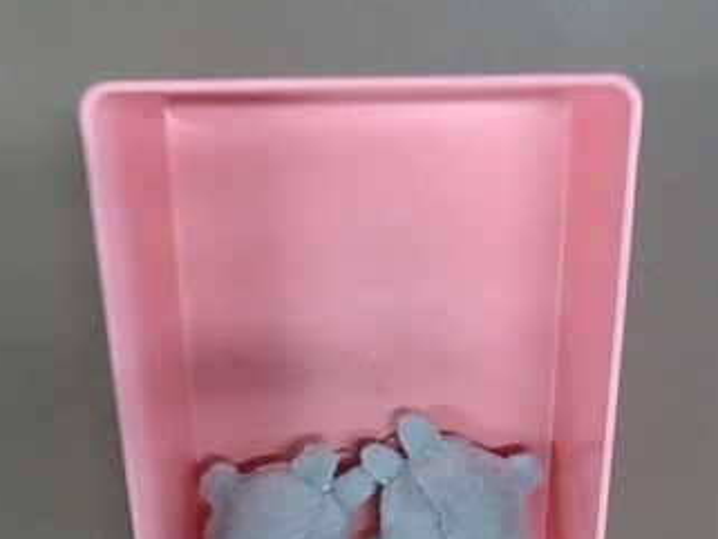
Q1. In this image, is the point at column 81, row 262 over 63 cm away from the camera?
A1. nope

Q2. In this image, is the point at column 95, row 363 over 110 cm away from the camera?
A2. nope

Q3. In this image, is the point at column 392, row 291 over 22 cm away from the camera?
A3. yep

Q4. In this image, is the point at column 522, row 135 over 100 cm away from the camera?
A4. nope

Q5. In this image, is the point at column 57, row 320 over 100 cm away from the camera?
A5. nope

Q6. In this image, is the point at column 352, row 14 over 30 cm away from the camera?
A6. yep

